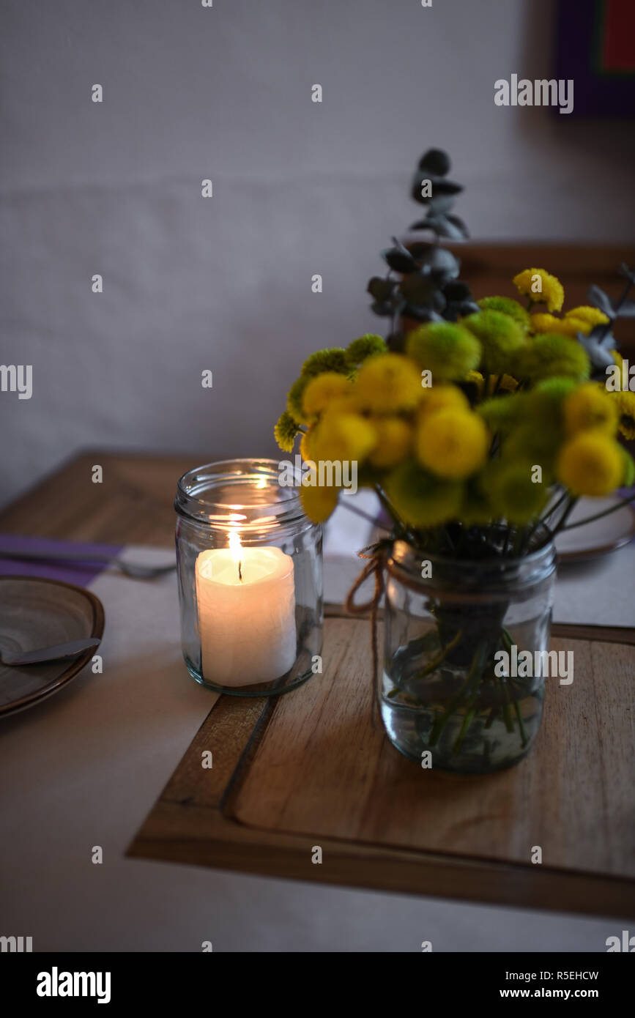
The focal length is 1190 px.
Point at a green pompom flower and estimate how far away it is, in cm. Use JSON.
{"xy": [422, 496], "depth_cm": 54.9}
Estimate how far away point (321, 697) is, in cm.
71.8
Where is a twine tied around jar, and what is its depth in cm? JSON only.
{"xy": [371, 605], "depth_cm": 66.7}
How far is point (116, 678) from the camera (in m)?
0.748
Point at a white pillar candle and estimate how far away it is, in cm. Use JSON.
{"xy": [245, 614], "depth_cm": 70.0}
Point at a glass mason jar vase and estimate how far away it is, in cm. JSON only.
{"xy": [466, 655], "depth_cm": 62.2}
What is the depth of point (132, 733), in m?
0.691
